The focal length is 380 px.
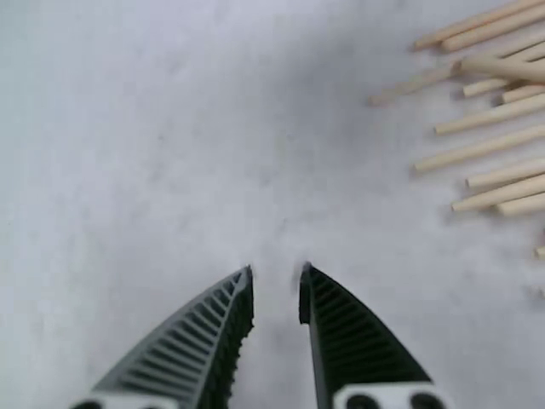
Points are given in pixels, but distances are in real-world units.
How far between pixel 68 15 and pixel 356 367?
0.882ft

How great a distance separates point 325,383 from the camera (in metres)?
0.079

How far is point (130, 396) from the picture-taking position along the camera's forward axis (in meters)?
0.076

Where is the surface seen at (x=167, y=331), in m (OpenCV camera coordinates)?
(-0.027, 0.032, 0.099)

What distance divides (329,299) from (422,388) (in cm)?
4.2

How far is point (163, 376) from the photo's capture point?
8.3 centimetres

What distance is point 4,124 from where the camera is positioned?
0.242 meters

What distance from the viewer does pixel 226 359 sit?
0.322 ft

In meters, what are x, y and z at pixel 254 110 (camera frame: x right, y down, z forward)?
(-0.009, -0.048, 0.191)

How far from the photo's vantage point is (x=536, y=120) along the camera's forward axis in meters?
0.151

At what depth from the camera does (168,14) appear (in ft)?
0.728

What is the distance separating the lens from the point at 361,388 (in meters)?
0.073

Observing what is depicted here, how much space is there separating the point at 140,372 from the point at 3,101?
238mm

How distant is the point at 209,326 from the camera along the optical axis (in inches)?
3.97

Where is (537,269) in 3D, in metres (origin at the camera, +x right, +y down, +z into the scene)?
(0.097, 0.023, 0.141)
